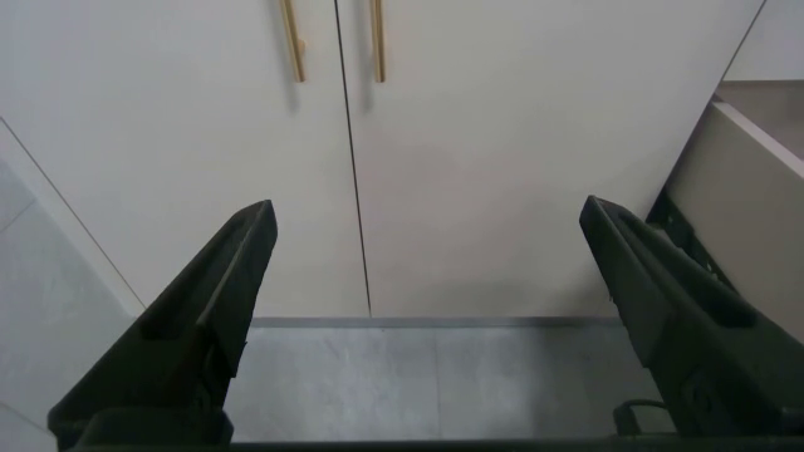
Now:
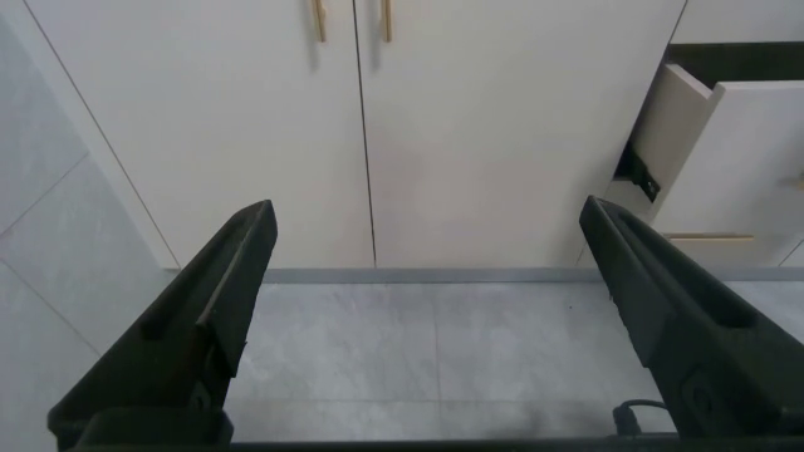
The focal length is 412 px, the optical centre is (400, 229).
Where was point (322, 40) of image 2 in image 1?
[301, 80]
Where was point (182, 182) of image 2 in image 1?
[148, 231]
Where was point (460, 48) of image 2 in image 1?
[469, 86]
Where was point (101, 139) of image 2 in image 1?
[49, 186]
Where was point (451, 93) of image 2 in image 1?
[457, 136]
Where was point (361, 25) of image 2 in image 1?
[348, 61]
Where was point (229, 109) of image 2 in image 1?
[195, 154]
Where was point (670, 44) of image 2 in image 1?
[721, 81]
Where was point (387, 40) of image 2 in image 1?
[380, 80]
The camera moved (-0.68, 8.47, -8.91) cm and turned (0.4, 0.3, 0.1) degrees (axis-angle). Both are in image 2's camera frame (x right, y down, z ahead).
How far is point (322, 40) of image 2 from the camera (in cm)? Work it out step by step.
Match in image 1: (301, 80)
Lens distortion: small
Corrected for the turn = (301, 80) rotated by (-0.4, -0.3, -0.1) degrees = (299, 83)
Parallax in y = 83 - 40 = 43 px
Pixels from centre = 83 - 229 = -146 px
Depth = (focal length × move down - pixels from centre × move ahead) / parallax = (412 × 8.47 - (-146) × (-8.91)) / 43 = (3489.64 - 1300.86) / 43 = 2188.78 / 43 = 50.9 cm
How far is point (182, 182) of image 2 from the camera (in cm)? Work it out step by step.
Match in image 1: (148, 231)
Lens distortion: small
Corrected for the turn = (148, 231) rotated by (-0.4, -0.3, -0.1) degrees = (145, 234)
Parallax in y = 234 - 182 = 52 px
Pixels from centre = 234 - 229 = 5 px
Depth = (focal length × move down - pixels from centre × move ahead) / parallax = (412 × 8.47 - 5 × (-8.91)) / 52 = (3489.64 - (-44.55)) / 52 = 3534.19 / 52 = 68.0 cm
